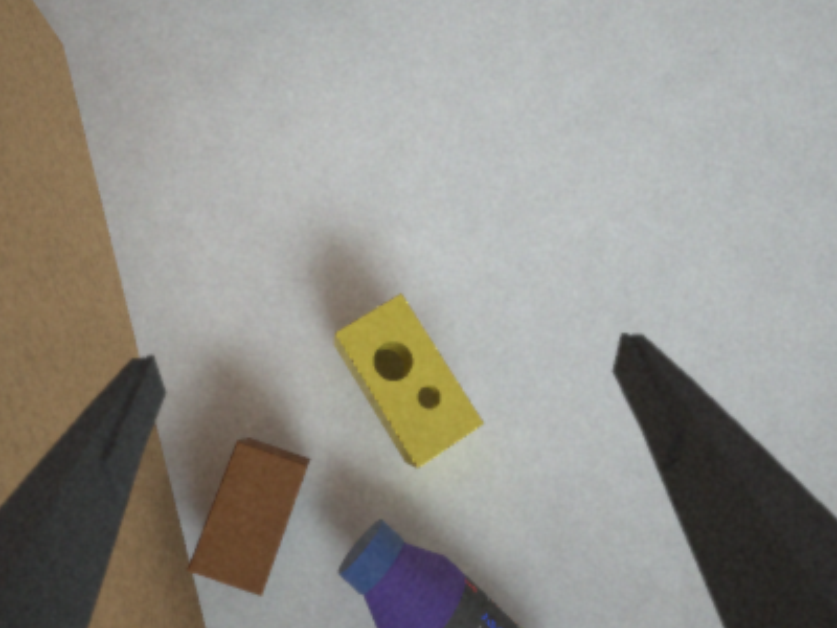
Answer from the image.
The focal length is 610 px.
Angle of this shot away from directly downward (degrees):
13 degrees
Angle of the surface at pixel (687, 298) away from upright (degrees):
90 degrees
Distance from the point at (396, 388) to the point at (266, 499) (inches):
3 in
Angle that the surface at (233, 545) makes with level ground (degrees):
0 degrees
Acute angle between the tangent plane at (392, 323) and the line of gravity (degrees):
90 degrees
